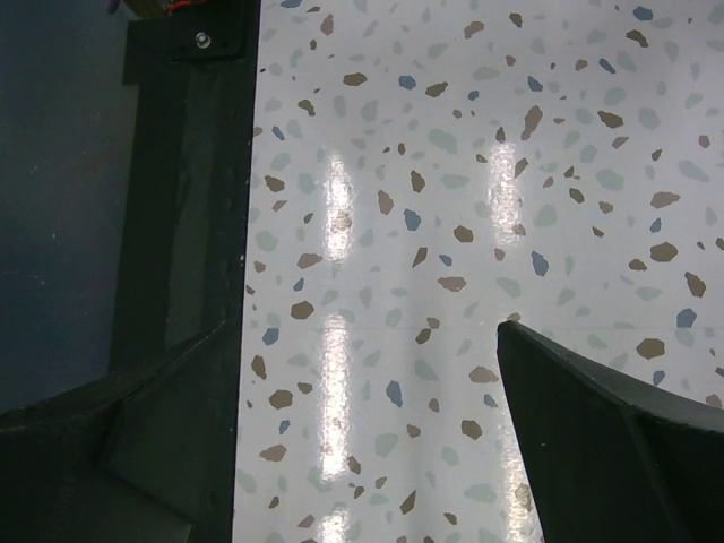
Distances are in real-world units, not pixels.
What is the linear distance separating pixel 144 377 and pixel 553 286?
30.0 cm

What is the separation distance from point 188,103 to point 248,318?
0.203 meters

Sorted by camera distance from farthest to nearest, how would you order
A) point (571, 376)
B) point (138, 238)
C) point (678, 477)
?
point (138, 238) > point (571, 376) > point (678, 477)

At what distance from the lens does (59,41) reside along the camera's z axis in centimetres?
42.8

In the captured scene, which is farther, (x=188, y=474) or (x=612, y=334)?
(x=612, y=334)

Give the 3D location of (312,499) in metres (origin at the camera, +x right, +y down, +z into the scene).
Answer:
(-0.044, 0.165, 0.331)

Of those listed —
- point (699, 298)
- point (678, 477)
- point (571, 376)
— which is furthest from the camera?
point (699, 298)

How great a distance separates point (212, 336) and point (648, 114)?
1.207 ft

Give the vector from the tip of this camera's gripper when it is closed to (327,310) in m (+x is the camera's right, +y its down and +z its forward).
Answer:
(-0.033, 0.007, 0.203)

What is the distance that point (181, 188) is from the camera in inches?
15.04

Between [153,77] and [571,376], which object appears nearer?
[571,376]

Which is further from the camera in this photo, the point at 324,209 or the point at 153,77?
the point at 153,77

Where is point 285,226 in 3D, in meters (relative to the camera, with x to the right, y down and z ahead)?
(-0.071, -0.043, 0.369)

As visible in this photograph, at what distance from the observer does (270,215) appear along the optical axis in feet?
1.223

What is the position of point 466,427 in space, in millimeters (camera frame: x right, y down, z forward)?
(70, 108, 324)

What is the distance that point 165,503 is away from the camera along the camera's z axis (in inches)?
3.83

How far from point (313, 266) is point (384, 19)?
22.7cm

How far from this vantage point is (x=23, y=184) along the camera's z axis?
407mm

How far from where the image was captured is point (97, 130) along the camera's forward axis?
40.4 cm

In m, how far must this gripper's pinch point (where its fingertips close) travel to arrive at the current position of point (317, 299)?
0.210

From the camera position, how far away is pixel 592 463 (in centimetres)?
8.5

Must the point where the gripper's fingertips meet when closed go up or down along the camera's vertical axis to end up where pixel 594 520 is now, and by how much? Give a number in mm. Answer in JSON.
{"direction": "down", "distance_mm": 29}

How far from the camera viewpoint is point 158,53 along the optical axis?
409mm

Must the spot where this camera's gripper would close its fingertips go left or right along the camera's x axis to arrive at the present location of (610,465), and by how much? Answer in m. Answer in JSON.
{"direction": "right", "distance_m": 0.044}

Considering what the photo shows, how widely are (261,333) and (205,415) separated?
242 mm

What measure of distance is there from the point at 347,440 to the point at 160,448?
25.6 cm

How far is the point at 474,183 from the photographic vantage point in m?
0.353
